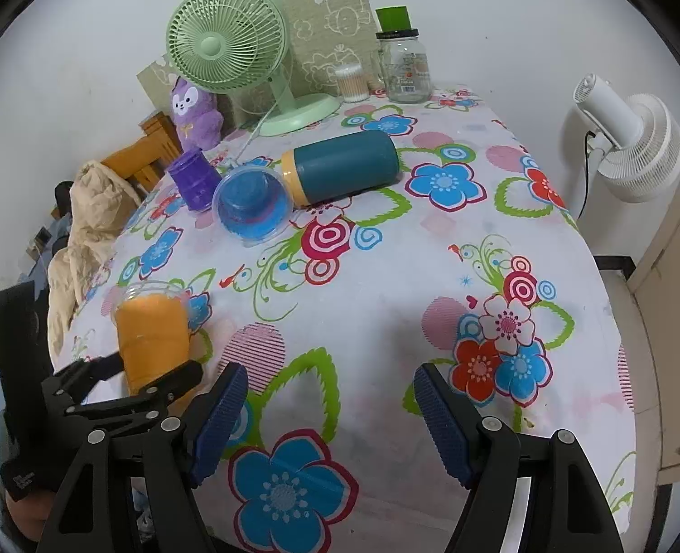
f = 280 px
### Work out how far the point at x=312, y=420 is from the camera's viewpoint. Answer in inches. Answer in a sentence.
The estimated depth of the point at x=312, y=420 from the camera is 6.2 inches.

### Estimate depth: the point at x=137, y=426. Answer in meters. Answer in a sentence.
The distance between the lens and the point at x=137, y=426 is 0.096 meters.

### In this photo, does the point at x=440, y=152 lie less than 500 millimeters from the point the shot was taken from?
yes

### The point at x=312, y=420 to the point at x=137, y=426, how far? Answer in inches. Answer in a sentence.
The direct distance between the point at x=312, y=420 and the point at x=137, y=426 works out to 4.1 inches.

